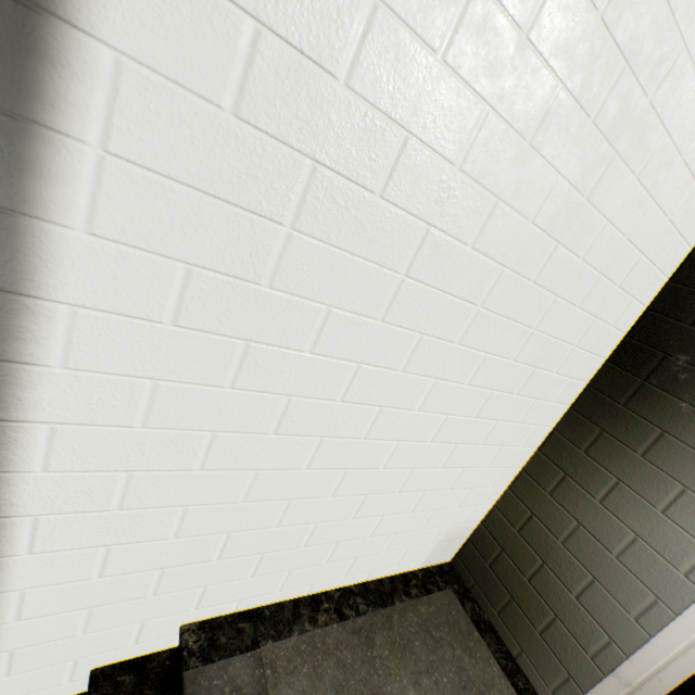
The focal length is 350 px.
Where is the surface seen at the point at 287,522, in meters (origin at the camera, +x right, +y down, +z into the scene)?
(-0.26, 0.76, 1.50)

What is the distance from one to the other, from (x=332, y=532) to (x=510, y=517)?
1280 millimetres

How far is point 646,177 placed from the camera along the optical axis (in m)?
1.36

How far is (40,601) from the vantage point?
1.15 metres

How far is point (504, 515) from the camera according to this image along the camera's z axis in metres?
2.29

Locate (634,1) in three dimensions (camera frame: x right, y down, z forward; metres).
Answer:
(0.80, -0.96, 0.97)

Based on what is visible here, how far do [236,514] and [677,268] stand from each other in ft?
7.96

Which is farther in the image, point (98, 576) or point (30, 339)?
point (98, 576)

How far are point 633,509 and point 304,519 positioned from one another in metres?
1.66

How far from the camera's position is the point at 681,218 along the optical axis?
1.60 metres

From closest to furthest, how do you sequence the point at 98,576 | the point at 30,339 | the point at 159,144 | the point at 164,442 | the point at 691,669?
the point at 159,144 → the point at 30,339 → the point at 164,442 → the point at 98,576 → the point at 691,669

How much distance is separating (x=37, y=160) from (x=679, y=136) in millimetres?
2001

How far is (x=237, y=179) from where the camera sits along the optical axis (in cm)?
78

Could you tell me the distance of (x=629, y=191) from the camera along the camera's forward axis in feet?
4.45

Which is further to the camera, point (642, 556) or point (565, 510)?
point (565, 510)

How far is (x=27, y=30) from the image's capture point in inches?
21.9

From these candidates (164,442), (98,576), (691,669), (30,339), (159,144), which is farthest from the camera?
(691,669)

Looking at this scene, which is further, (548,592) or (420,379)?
(548,592)

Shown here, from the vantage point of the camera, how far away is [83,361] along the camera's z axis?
835 mm

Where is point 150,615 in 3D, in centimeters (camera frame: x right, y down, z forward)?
(-81, 109, 142)

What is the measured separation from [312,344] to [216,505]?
2.34 ft

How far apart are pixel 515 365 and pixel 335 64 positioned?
1.38 meters

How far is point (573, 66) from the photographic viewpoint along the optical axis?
3.25ft
